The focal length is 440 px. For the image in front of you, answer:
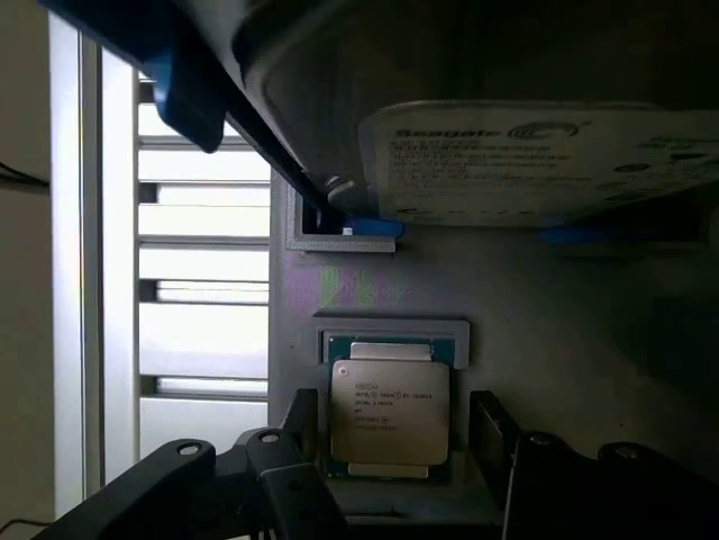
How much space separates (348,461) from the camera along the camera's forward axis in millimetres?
154

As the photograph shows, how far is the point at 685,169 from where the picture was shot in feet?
0.222

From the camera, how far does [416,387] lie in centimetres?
15.2

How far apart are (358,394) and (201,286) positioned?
0.077 metres

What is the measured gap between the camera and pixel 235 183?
0.174 metres

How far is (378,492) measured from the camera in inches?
6.53

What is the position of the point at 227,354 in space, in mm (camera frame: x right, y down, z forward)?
(-53, 32, 177)

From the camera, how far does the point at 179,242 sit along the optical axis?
177mm

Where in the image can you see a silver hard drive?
[540,146]

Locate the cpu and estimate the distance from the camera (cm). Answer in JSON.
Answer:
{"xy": [388, 414], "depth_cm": 15.2}

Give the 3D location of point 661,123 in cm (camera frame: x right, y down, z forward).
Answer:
(3.4, -1.7, 4.9)

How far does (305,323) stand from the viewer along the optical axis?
0.548 ft

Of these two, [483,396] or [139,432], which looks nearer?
[483,396]

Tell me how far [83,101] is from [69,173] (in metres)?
0.029

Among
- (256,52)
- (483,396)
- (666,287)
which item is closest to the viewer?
(256,52)

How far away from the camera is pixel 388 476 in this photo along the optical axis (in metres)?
0.156

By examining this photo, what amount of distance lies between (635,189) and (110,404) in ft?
0.640

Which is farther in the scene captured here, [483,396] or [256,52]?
[483,396]

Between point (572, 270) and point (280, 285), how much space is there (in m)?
0.109
